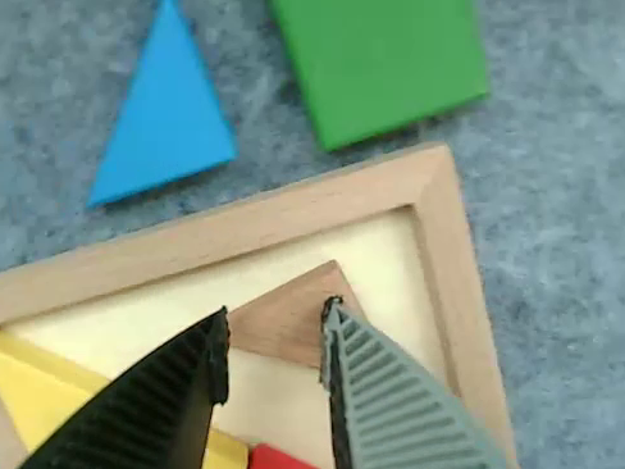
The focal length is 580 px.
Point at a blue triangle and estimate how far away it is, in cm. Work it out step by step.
Location: (164, 112)
Edges: (126, 97), (234, 137)
Size in pixels = √((234 - 126)² + (137 - 97)²) = 115 px
True size ≈ 2.3 cm
Distance = focal length × true size / size in pixels = 580 × 2.3 / 115 = 11.6 cm
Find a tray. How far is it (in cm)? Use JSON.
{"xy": [183, 240], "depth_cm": 12.3}
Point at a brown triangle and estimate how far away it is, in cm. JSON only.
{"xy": [295, 328], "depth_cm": 13.2}
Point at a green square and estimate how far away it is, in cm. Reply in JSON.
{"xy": [377, 35], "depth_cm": 10.9}
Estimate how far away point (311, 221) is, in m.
0.12
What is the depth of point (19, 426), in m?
0.14
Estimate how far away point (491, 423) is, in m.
0.14
